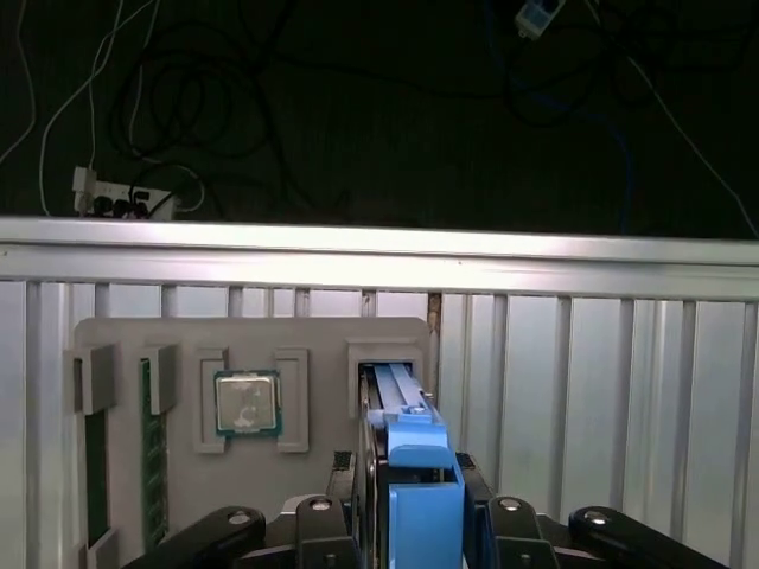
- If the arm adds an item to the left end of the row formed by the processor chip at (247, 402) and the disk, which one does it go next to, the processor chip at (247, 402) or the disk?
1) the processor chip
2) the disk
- 1
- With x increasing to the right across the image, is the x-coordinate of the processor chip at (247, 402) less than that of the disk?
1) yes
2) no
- 1
